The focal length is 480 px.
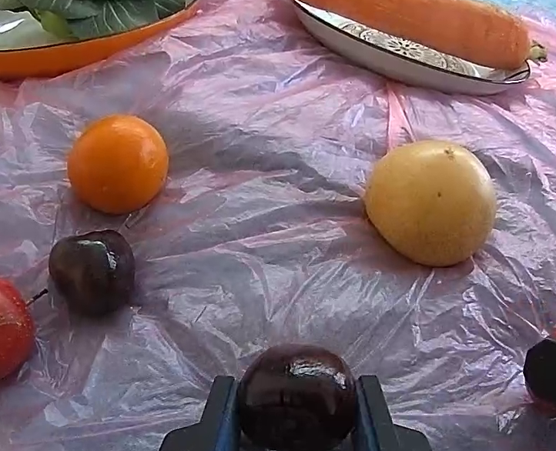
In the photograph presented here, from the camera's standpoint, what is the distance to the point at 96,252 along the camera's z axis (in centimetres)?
14.0

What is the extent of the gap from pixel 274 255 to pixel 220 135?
0.064m

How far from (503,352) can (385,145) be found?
10.9 cm

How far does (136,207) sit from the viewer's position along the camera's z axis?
0.171m

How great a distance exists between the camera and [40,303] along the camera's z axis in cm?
13.9

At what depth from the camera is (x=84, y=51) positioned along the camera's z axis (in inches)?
8.59

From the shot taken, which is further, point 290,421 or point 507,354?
point 507,354

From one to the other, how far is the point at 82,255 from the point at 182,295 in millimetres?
35

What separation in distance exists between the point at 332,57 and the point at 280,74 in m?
0.049

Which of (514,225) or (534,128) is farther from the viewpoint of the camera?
(534,128)

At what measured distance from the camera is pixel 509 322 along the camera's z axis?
15.6 centimetres

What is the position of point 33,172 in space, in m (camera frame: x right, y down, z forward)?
(-0.098, -0.023, 0.171)

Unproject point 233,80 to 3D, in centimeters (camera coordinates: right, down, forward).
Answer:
(-2.2, -7.3, 22.8)

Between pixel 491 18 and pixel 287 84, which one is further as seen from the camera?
pixel 491 18

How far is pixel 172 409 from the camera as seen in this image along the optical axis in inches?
4.76

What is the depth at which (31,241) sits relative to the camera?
0.495 ft

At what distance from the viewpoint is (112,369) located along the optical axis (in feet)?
0.417

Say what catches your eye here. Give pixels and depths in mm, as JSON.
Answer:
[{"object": "orange dish", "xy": [74, 46], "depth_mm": 216}, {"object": "carrot", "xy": [411, 7], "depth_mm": 288}, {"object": "large yellow fruit", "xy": [432, 201], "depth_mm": 163}, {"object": "white patterned plate", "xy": [411, 55], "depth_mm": 286}, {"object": "dark purple plum", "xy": [299, 399], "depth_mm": 102}, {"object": "pink plastic sheet", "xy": [274, 151], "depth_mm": 198}]
